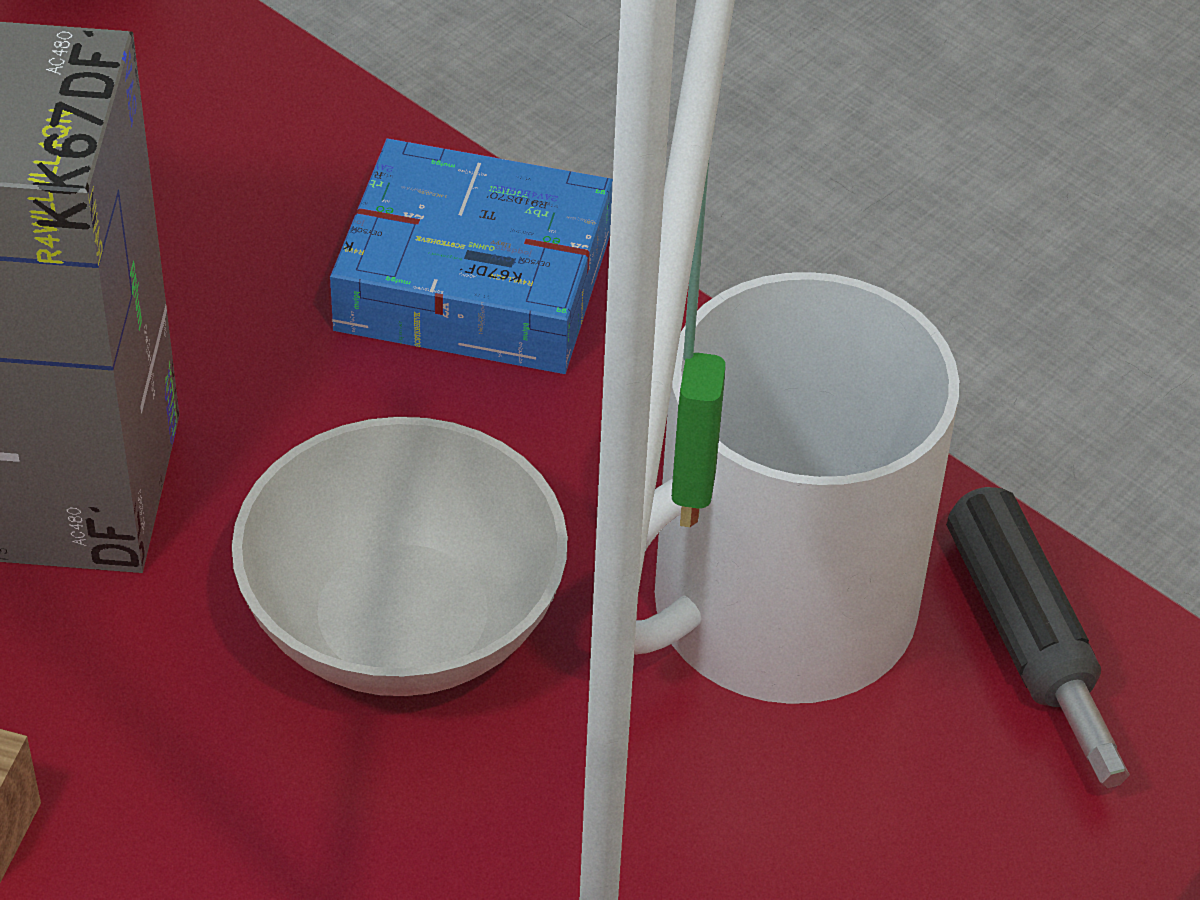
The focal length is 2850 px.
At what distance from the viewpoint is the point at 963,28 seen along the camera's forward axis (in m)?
2.035

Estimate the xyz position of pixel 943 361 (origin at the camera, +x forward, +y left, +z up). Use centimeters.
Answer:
(82.4, -9.9, 2.6)

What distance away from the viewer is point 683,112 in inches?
23.87

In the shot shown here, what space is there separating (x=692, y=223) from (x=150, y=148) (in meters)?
0.464

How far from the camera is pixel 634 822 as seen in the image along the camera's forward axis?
0.837 meters

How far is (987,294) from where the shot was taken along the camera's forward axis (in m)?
1.861

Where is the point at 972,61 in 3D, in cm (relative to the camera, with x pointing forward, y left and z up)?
(201.2, -26.3, 27.4)

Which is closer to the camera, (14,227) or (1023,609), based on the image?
(14,227)

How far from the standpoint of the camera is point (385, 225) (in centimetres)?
95.9

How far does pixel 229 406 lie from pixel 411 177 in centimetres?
10.4

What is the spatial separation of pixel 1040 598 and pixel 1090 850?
0.079m

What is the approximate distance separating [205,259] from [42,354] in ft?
0.564

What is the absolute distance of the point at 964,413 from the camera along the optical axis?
179.1 cm

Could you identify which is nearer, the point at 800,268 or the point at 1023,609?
the point at 1023,609

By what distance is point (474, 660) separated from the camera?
82.7cm

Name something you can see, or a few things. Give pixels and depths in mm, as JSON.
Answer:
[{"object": "mug", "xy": [804, 545], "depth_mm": 810}, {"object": "plug", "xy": [697, 434], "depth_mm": 709}]

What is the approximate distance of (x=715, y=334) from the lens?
0.844m

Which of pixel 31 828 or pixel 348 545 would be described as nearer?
pixel 31 828
